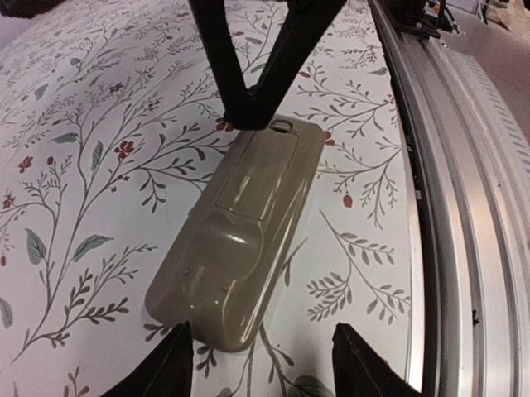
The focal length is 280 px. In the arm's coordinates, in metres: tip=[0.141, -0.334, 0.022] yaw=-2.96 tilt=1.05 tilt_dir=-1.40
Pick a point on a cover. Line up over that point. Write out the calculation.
Cover: at (265, 174)
Where the gripper would land: (263, 341)
Offset right in the image: about 0.001 m
Offset up in the image: about 0.071 m
Image right, in the arm's axes = (cos(yaw), sin(yaw)) = (cos(-2.96), sin(-2.96)) = (-0.984, -0.181)
Image up, in the arm's axes = (-sin(yaw), cos(yaw)) = (0.181, -0.984)
Move = offset right * image right + offset up * image up = 0.001 * (-0.984, -0.181) + 0.071 * (0.181, -0.984) = (0.012, -0.070) m
New position = tip + move = (0.141, -0.334) + (0.012, -0.070) = (0.153, -0.404) m
Distance to move = sqrt(0.012^2 + (-0.070)^2) = 0.071 m
Already lined up (within 0.02 m)? 0.071 >= 0.02, so no
